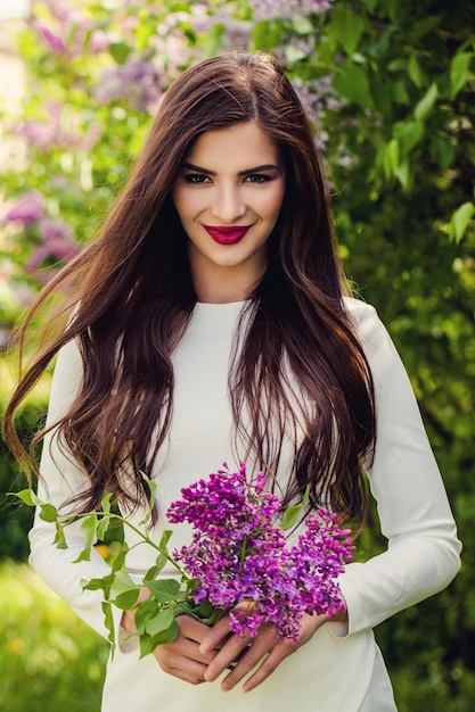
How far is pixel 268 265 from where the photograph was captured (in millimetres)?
2100

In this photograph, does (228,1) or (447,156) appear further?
(228,1)

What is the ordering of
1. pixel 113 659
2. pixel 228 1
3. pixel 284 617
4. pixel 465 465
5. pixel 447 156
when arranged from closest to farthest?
pixel 284 617 < pixel 113 659 < pixel 447 156 < pixel 228 1 < pixel 465 465

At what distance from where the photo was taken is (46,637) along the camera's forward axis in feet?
14.2

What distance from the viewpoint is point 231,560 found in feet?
4.84

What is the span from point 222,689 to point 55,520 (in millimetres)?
372

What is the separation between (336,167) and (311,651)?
57.7 inches

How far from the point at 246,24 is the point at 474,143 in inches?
25.5

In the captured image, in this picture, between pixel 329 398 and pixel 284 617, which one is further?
pixel 329 398

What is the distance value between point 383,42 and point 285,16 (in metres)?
0.25

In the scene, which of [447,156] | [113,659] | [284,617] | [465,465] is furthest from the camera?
[465,465]

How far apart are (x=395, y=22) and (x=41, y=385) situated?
3628 millimetres

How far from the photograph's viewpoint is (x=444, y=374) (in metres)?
3.39

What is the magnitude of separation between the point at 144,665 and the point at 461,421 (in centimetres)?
205

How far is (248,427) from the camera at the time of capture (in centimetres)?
190

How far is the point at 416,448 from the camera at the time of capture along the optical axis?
192cm

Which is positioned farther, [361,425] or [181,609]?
[361,425]

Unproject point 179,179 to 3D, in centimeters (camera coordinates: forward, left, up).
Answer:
(197, 10, 29)

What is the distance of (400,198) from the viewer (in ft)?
10.1

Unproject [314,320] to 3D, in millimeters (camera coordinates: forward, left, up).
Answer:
(2008, -131, 61)

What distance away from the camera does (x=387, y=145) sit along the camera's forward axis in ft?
8.42

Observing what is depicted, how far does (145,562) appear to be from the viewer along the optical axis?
1.92 m

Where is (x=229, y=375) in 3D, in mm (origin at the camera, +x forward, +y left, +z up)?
(1973, 13, -33)
